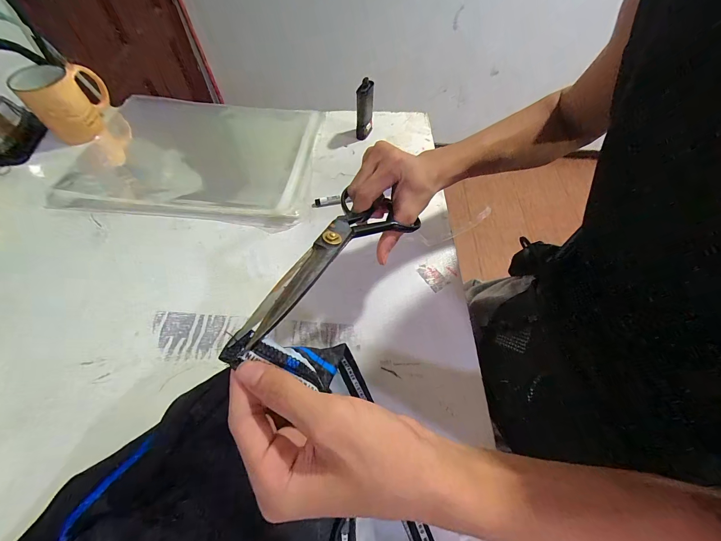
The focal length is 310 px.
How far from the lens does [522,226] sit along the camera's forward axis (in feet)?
5.143

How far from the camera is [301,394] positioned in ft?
0.508

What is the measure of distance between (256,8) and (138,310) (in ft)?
1.745

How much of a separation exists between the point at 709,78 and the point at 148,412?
579 mm

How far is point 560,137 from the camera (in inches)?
14.81

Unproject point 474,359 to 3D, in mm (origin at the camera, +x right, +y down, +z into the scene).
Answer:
(132, 103, 359)

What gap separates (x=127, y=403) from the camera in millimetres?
332

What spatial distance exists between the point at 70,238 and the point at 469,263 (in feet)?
4.949

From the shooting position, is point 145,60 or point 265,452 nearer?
point 265,452

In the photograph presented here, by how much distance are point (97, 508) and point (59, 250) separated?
1.173ft

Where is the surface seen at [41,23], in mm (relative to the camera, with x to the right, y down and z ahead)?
(-892, -690, 864)

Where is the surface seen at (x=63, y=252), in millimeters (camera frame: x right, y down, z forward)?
(-415, -25, 432)

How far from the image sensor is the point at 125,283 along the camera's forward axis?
40.9cm

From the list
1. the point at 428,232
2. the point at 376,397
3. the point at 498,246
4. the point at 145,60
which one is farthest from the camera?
the point at 498,246

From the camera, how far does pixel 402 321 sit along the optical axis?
0.384 metres

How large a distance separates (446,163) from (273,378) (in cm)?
29.0

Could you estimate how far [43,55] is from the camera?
0.570 m

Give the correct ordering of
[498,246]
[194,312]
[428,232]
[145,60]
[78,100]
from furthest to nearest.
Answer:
[498,246], [145,60], [78,100], [428,232], [194,312]

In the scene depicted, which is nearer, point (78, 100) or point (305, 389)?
point (305, 389)

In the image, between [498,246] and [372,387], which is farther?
[498,246]

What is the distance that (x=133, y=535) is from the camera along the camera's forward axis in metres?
0.255

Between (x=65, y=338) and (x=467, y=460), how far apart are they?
1.491 feet

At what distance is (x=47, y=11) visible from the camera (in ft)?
2.774
